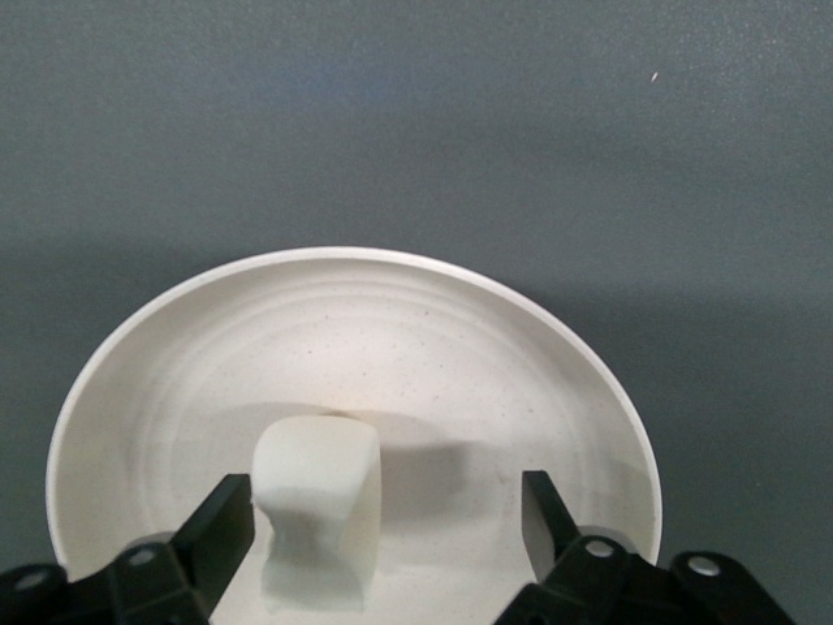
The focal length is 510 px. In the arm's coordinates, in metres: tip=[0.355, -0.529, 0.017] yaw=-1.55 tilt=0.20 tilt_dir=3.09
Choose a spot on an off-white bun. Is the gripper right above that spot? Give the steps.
Off-white bun: pixel (320, 501)
Where the gripper would land: (393, 470)
Error right in the picture ≈ -0.018 m
Error up in the picture ≈ 0.017 m (measured parallel to the ground, though from here the point appears below the landing spot)
Picture right, in the arm's axes = (cos(yaw), sin(yaw)) = (cos(-1.55), sin(-1.55)) = (0.021, -1.000)
Picture up, in the arm's axes = (-sin(yaw), cos(yaw)) = (1.000, 0.021)
Move = error right × picture right + error up × picture up = -0.018 × (0.021, -1.000) + 0.017 × (1.000, 0.021) = (0.017, 0.018) m
Target = tip + move = (0.355, -0.529) + (0.017, 0.018) = (0.372, -0.511) m
Length of the move = √(0.017² + 0.018²) = 0.025 m
Lined up (within 0.02 m)? 0.025 ≥ 0.02, so no
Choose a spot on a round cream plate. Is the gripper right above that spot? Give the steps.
Round cream plate: pixel (391, 326)
Where the gripper would land: (393, 470)
Error right in the picture ≈ 0.002 m
Error up in the picture ≈ 0.058 m
Picture right, in the arm's axes = (cos(yaw), sin(yaw)) = (cos(-1.55), sin(-1.55)) = (0.021, -1.000)
Picture up, in the arm's axes = (-sin(yaw), cos(yaw)) = (1.000, 0.021)
Move = error right × picture right + error up × picture up = 0.002 × (0.021, -1.000) + 0.058 × (1.000, 0.021) = (0.058, -0.001) m
Target = tip + move = (0.355, -0.529) + (0.058, -0.001) = (0.413, -0.530) m
Length of the move = √(0.058² + (-0.001)²) = 0.058 m
Lined up (within 0.02 m)? 0.058 ≥ 0.02, so no
